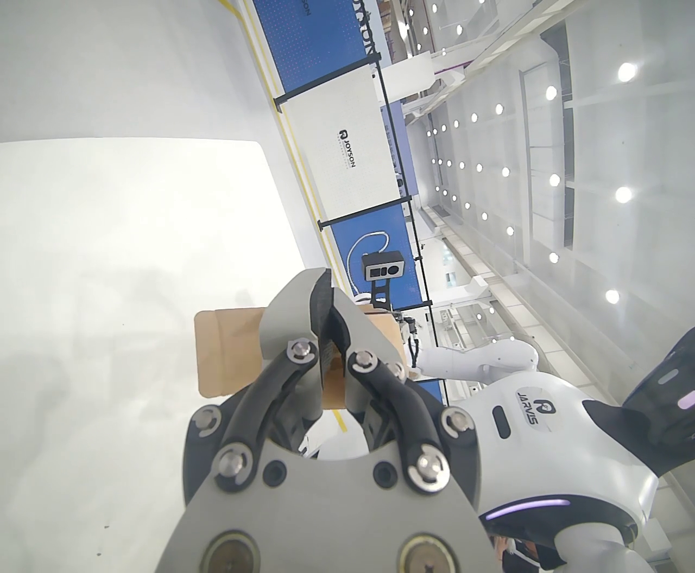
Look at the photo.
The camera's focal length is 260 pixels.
How far away from the viewer does the spot at 286,390 sit (m)? Number only. 0.08
The spot at 573,304 is how far from the camera (m)? Number only. 4.87
the depth at the spot at 245,75 (m)? Number only. 2.18
How much further away from here is the spot at 258,42 than the spot at 221,186 (m)? Number only. 2.02
Work out how far the spot at 325,98 is from the camera's viewpoint. I need it in m. Number only. 2.69
distance from camera to the spot at 214,419 (m)? Number only. 0.07
Please give distance of the spot at 573,304 from the spot at 325,98. I need it in m. Number only. 5.76
